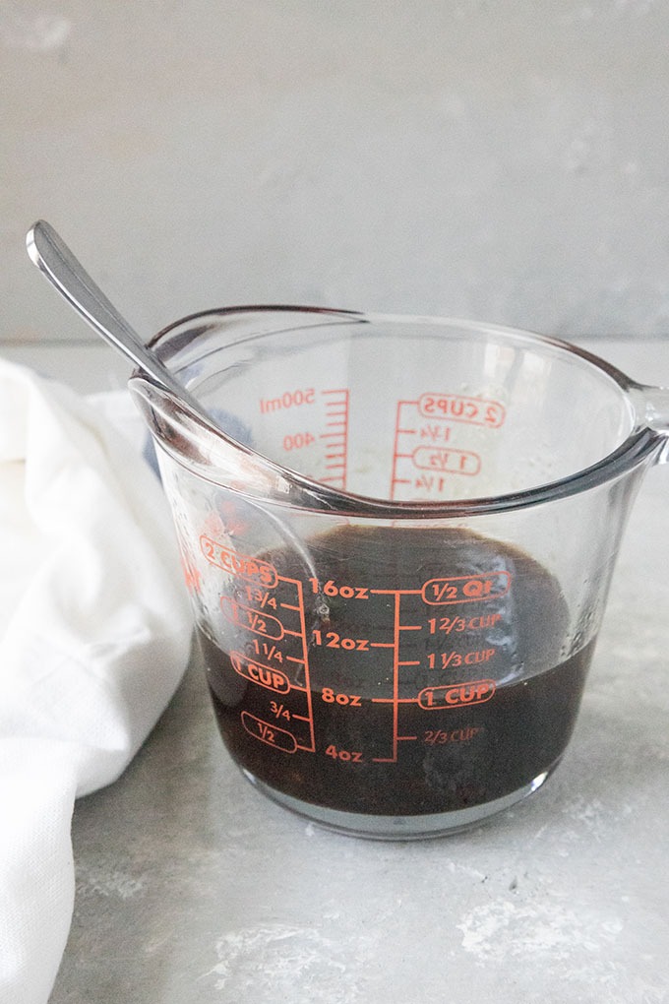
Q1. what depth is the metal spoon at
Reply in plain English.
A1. 45 centimetres, roughly.

